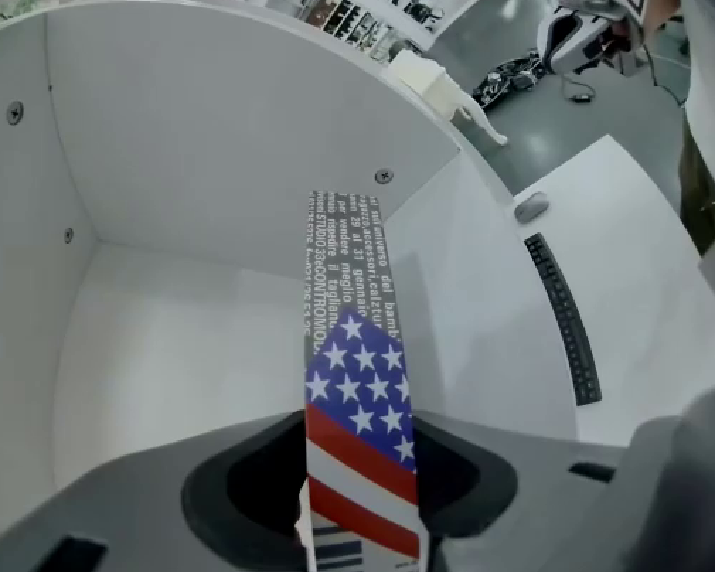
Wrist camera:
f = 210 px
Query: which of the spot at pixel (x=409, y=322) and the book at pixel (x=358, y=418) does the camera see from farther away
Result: the spot at pixel (x=409, y=322)
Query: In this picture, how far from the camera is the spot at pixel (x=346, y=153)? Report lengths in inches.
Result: 5.7 inches
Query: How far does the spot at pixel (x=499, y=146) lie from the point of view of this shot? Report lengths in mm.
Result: 1329 millimetres
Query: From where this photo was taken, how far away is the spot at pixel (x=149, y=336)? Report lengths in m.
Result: 0.150 metres
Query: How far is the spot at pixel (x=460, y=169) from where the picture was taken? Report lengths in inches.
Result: 5.8 inches
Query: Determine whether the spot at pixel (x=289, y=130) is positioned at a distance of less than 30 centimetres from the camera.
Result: yes
